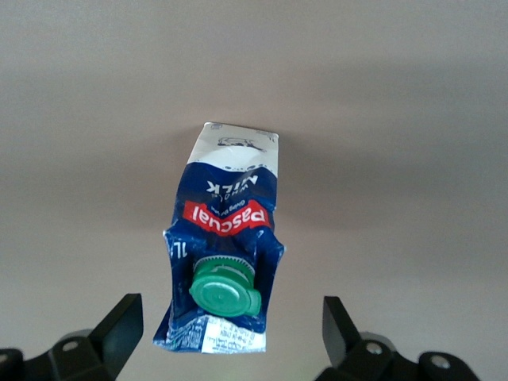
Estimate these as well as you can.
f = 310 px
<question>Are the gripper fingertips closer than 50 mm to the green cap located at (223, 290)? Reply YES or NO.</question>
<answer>YES</answer>
